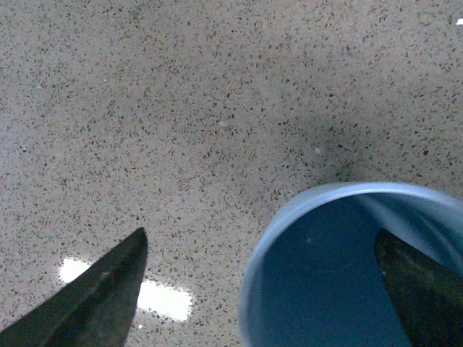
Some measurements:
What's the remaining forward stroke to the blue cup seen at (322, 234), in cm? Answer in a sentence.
The axial distance from the jaws to the blue cup seen at (322, 234) is 5.5 centimetres.
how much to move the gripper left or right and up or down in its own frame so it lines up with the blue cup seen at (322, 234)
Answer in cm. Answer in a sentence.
It's 4.6 centimetres right and 4.7 centimetres down in the gripper's frame.
